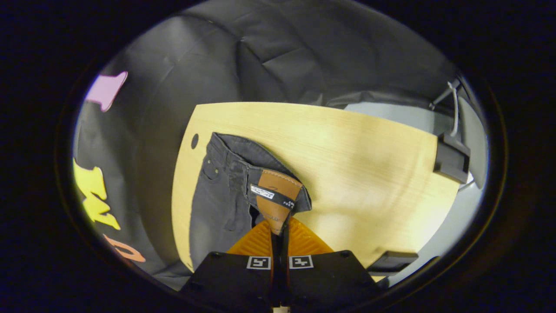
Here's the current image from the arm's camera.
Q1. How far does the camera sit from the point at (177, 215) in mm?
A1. 443 millimetres.

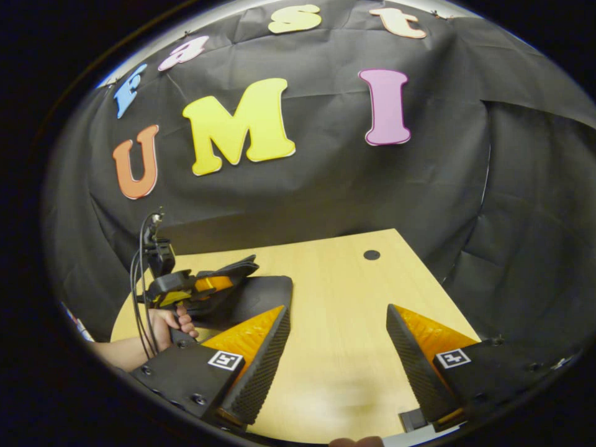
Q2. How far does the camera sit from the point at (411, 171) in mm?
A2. 469 millimetres.

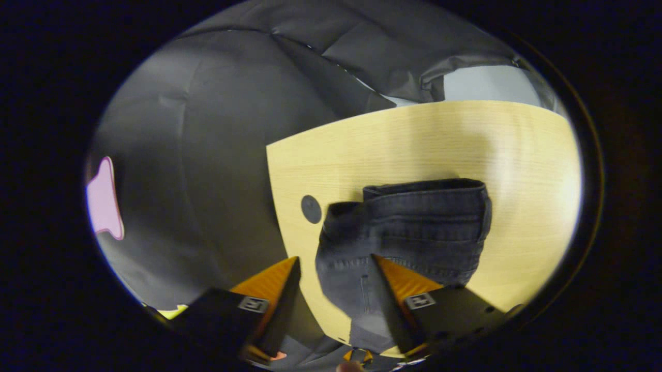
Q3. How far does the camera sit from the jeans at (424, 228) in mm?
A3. 149 millimetres.

